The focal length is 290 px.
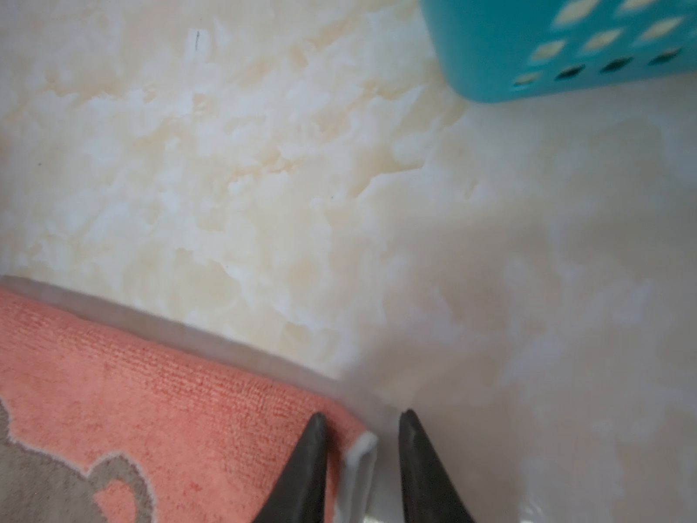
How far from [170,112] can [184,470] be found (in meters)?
0.138

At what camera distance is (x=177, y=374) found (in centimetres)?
11.7

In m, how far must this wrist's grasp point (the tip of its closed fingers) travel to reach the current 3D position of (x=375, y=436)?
0.007

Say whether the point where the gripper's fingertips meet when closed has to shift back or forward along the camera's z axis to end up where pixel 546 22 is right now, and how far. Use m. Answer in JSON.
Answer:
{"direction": "back", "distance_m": 0.038}

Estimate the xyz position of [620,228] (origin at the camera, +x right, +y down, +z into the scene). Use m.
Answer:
(0.082, -0.009, 0.085)

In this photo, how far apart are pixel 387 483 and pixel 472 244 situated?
0.080 m

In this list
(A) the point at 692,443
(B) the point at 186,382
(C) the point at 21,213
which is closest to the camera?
(A) the point at 692,443

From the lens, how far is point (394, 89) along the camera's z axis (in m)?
0.107

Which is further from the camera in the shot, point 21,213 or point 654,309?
point 21,213

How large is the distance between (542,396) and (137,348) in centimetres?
15.1

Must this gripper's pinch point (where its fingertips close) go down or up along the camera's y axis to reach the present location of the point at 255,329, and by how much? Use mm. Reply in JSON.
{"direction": "up", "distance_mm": 26}

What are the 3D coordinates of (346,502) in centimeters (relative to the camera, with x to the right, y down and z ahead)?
(-0.1, 7.3, 9.5)

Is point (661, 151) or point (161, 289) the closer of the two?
point (661, 151)

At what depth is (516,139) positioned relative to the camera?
0.095m

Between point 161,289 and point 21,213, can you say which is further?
point 21,213

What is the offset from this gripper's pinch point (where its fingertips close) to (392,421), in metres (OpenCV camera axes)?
(0.012, 0.000, 0.004)

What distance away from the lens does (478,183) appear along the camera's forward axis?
9.7 centimetres

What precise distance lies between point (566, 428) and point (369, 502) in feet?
0.218

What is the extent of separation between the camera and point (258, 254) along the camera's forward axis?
0.381 ft

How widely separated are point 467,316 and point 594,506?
0.060 metres

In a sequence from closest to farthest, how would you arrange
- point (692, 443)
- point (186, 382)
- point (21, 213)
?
point (692, 443) < point (186, 382) < point (21, 213)

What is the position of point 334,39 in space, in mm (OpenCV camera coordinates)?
(-5, -81, 115)

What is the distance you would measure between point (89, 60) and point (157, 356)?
5.53 inches

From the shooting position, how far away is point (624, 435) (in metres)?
0.081

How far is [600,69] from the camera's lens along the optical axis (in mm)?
77

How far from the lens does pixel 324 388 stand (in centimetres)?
10.5

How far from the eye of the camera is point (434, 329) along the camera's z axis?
97 mm
